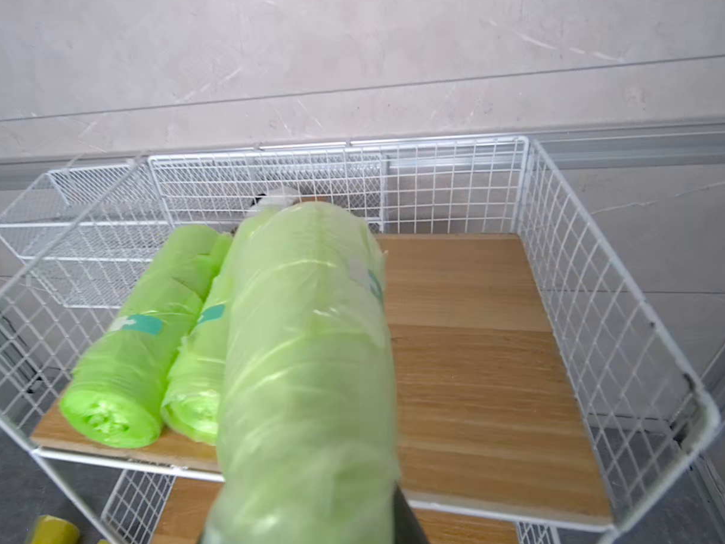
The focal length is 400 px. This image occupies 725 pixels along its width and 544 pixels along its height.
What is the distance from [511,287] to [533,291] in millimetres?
13

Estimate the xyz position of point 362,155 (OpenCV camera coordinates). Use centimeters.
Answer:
(-0.3, -11.6, 42.7)

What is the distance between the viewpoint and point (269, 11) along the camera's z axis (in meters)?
0.370

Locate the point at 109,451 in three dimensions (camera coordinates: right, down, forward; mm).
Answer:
(-136, 90, 202)

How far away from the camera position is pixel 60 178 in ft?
1.533

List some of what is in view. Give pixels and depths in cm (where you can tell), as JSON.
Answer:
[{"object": "white wire-mesh shelf", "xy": [469, 352]}, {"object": "raised green roll", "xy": [307, 389]}, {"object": "lime green crinkly plastic roll", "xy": [121, 385], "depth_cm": 17.9}]

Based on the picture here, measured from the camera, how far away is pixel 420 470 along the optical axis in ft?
0.626

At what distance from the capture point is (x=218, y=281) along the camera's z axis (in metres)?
0.236

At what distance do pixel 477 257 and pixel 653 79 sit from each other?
0.814ft

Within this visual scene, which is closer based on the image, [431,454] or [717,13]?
[431,454]

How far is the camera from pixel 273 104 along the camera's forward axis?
42.4 cm

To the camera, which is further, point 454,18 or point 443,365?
point 454,18

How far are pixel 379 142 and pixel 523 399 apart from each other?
0.967 ft

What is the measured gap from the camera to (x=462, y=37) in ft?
1.233

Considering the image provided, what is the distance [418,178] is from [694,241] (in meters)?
0.315

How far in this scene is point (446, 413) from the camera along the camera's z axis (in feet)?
0.696

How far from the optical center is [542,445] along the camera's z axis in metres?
0.198

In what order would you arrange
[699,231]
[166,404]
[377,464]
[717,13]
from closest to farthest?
[377,464], [166,404], [717,13], [699,231]
